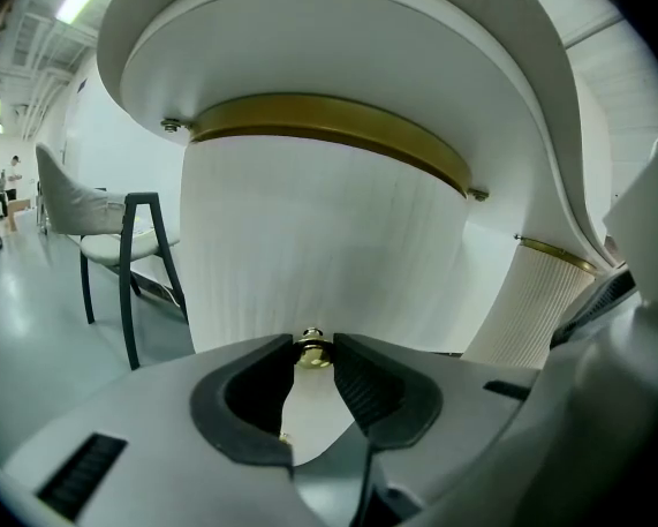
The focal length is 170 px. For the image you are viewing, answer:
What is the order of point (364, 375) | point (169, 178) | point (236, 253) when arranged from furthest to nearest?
point (169, 178)
point (236, 253)
point (364, 375)

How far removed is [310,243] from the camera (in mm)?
103

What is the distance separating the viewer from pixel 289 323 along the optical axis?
0.369 feet

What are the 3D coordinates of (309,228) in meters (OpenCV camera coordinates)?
(-0.011, -0.020, 0.100)

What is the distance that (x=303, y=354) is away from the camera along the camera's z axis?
101mm

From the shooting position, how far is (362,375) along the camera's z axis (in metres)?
0.079

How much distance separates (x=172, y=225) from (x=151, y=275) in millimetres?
409

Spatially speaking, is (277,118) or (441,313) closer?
(277,118)

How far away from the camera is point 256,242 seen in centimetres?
10.0

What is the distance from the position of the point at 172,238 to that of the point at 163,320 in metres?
0.443

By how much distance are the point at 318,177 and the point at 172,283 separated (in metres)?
0.803

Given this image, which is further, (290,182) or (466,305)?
(466,305)

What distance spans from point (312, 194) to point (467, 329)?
1.103m

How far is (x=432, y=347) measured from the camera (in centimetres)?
83.8

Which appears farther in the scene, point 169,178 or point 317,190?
point 169,178

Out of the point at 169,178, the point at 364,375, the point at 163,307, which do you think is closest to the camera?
the point at 364,375

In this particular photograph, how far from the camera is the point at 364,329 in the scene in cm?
12.1

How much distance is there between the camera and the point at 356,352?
0.085 meters

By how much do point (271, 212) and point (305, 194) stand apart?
23 millimetres

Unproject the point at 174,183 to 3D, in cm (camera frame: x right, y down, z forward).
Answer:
(-69.6, -35.2, 56.9)

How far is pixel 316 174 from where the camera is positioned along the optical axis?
0.092 m

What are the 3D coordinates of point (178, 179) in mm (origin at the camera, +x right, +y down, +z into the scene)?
(-669, -368, 561)

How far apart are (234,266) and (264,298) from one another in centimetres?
2.8
